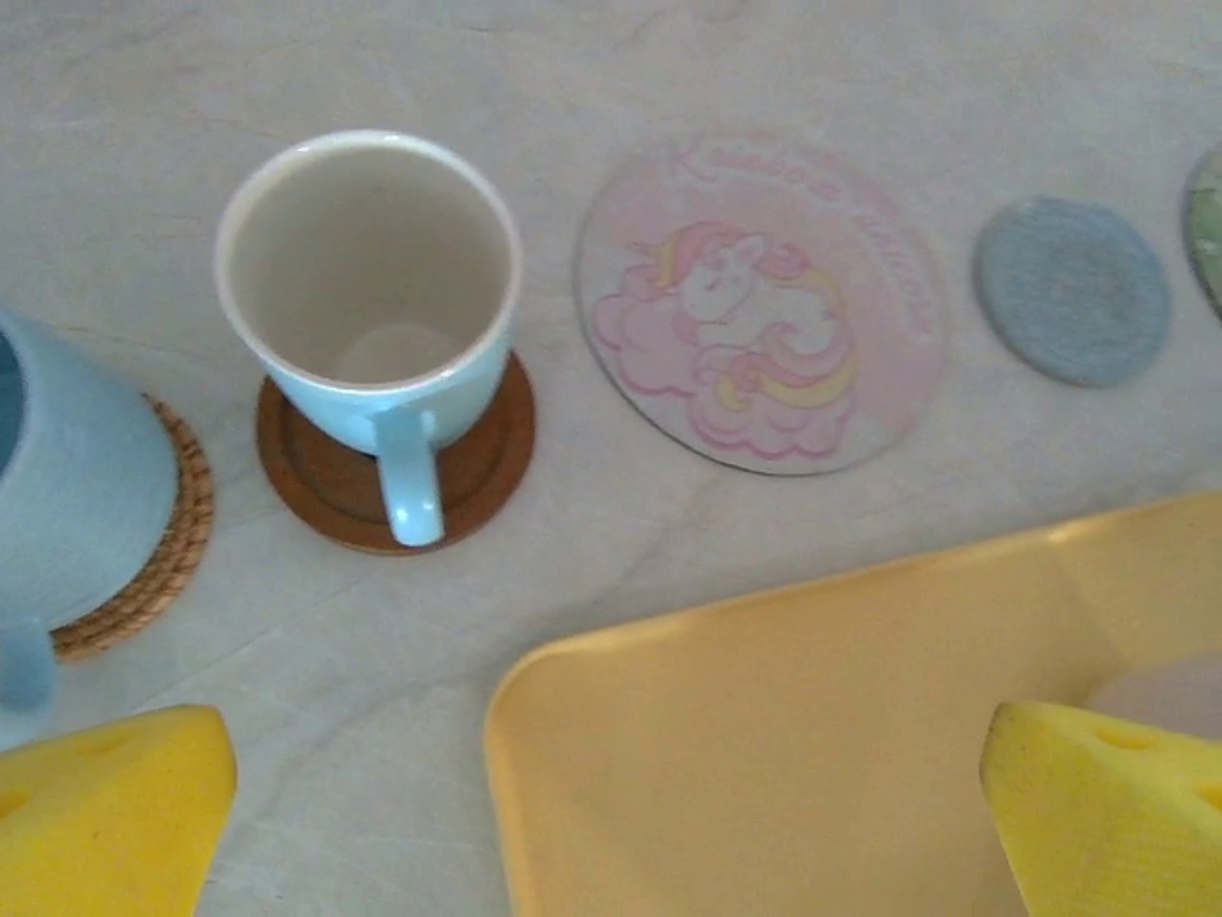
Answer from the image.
**Question:** Based on real dimensions, which is larger, the pink unicorn coaster at column 764, row 308 or the grey-blue coaster at column 1070, row 291?
**Answer:** the pink unicorn coaster

**Question:** Consider the pink unicorn coaster at column 764, row 308. Is the round brown coaster at column 480, row 469 to its right or its left in the image?
**Answer:** left

**Question:** To bring the pink unicorn coaster at column 764, row 308 to the light blue cup at column 373, row 308, is the motion to the right or to the left in the image?
**Answer:** left

**Question:** Which direction, right or left, would a robot push the yellow tray at column 821, row 726 to get it to the grey-blue coaster at column 1070, row 291?
**Answer:** right

**Question:** Does the woven coaster at column 163, row 554 need to be pushed right or left to be horizontally centred in the photo?
**Answer:** right

**Question:** Up or down in the image: which way must the grey-blue coaster at column 1070, row 291 move to reach the yellow tray at column 821, row 726?
**Answer:** down

